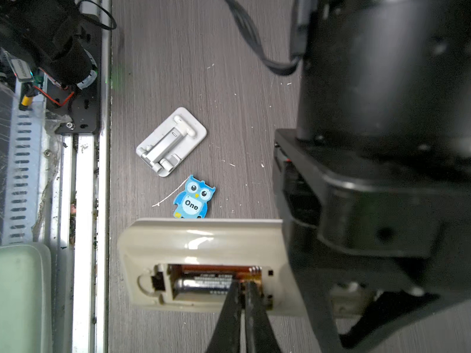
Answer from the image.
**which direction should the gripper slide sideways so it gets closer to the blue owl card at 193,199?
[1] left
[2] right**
1

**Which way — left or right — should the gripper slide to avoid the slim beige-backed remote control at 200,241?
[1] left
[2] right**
2

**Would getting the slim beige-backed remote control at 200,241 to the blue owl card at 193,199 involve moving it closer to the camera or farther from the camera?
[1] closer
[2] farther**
2

